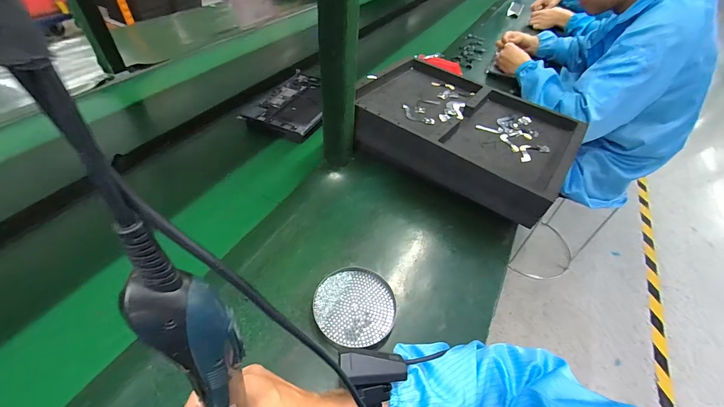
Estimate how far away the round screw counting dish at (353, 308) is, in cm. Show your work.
Opposite edges: (311, 308), (396, 308)
Actual size ~ 11.8 cm
Size in pixels = 396 - 311 = 85 px
Focal length ~ 320 px
Depth = focal length * actual size / size in pixels = 320 * 11.8 / 85 = 44.4 cm
